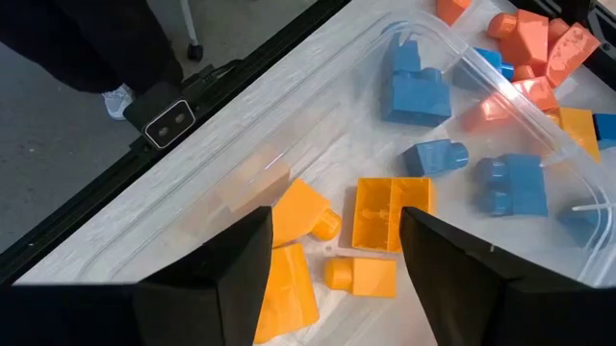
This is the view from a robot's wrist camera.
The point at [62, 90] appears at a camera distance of 1062 millimeters.
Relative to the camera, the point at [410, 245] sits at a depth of 97 millimeters.
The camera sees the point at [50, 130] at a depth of 1021 millimeters.
